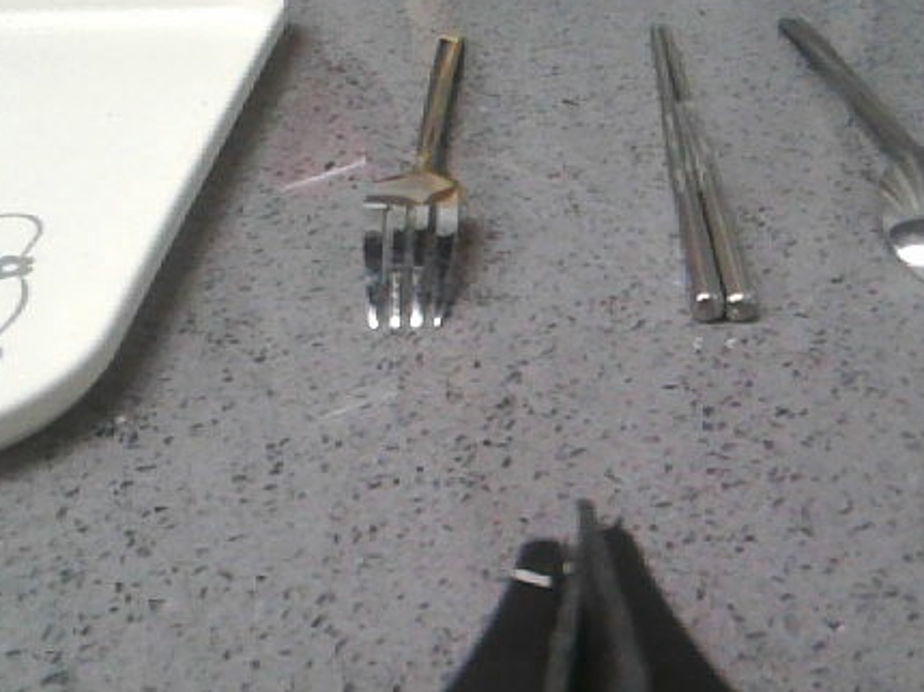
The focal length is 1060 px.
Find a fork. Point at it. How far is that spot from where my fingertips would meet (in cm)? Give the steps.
Where the fingertips would meet: at (590, 618), depth ≈ 11.7 cm
Fork: at (409, 207), depth ≈ 26.3 cm
Forward = object depth - fingertip depth = 26.3 - 11.7 = 14.6 cm
Right of the fingertips ≈ -4.1 cm
Down from the fingertips ≈ -6.2 cm
Total distance = √(forward² + right² + down²) = √(14.6² + (-4.1)² + (-6.2)²) = 16.4 cm
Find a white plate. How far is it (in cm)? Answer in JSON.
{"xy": [61, 114], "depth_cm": 33.3}
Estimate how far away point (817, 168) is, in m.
0.30
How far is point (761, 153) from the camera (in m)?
0.31
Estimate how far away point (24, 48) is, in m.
0.38
